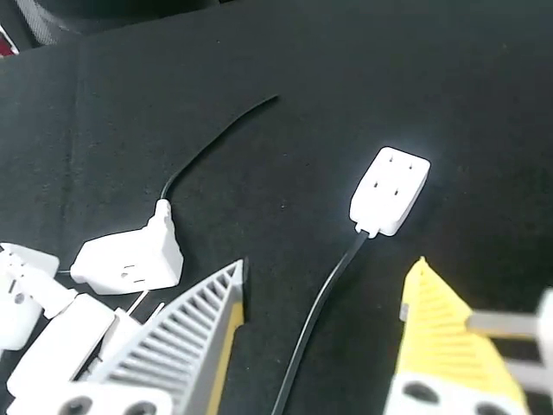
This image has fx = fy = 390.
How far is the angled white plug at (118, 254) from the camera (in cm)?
21.3
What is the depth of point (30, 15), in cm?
52.7
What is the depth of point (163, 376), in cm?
8.0
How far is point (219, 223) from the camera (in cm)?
25.7
